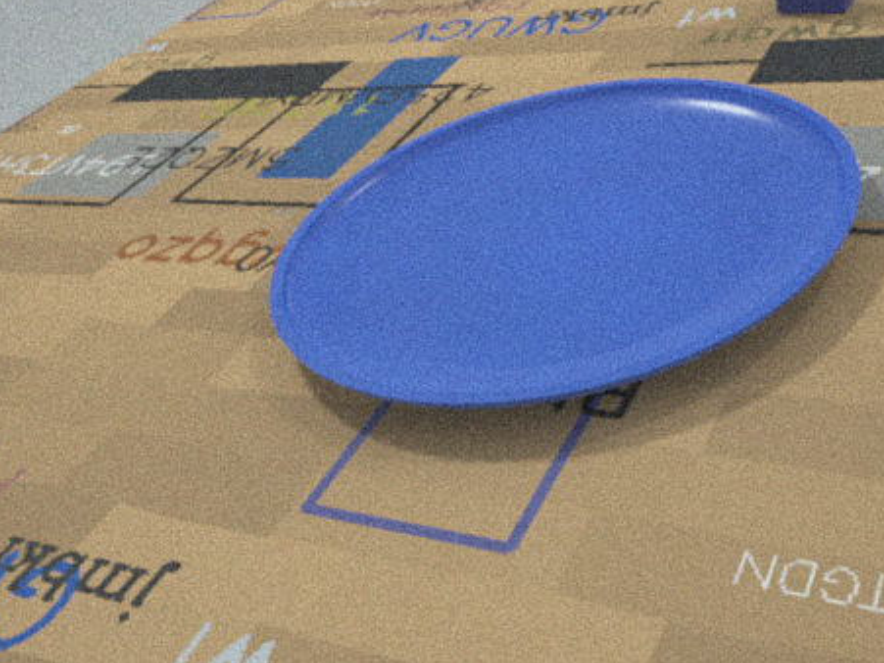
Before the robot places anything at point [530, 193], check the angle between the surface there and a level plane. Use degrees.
0
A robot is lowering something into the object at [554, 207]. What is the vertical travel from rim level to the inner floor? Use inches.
0.3
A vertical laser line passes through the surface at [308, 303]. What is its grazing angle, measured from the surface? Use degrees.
67
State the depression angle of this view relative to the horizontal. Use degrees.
33
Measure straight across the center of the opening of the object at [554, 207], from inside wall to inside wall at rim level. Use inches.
5.6
